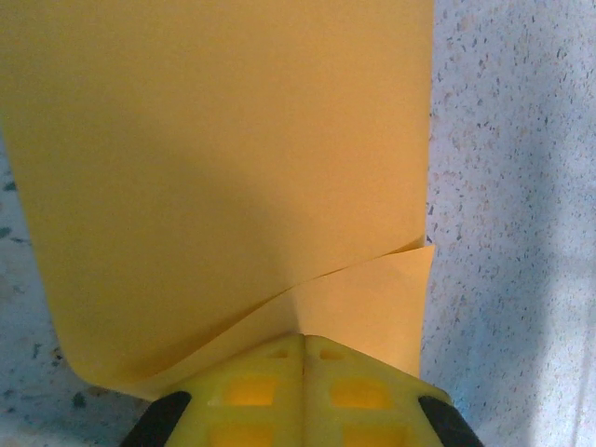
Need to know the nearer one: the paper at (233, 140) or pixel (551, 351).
The paper at (233, 140).

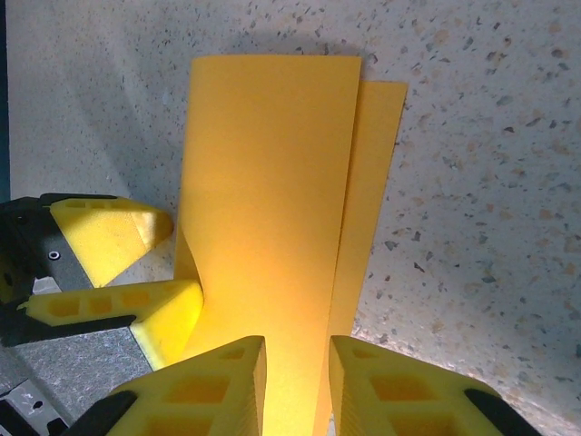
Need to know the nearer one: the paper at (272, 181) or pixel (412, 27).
Pixel (412, 27).

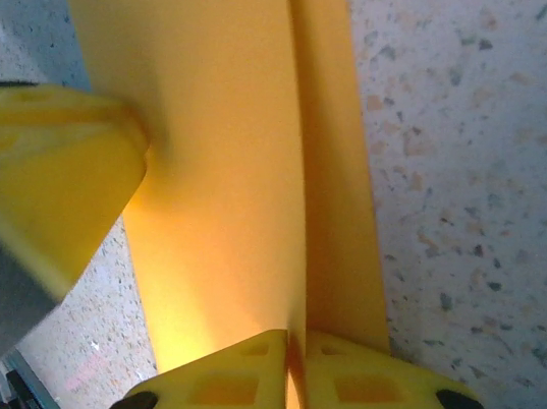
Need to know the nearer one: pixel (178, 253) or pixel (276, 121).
Pixel (276, 121).

